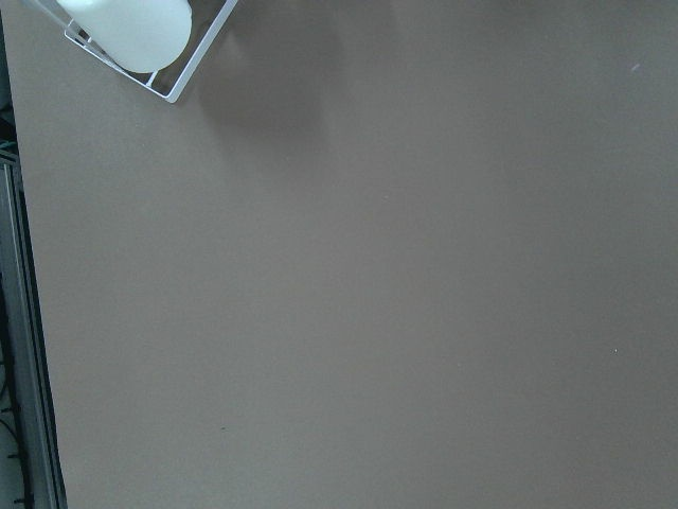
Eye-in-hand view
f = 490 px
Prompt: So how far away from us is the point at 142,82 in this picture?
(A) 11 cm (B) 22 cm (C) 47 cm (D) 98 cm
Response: C

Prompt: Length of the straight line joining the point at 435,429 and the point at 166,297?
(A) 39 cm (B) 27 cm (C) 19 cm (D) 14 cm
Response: B

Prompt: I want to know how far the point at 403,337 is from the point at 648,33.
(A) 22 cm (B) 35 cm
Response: B

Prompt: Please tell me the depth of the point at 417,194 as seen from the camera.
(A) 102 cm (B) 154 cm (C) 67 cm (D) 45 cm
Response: D

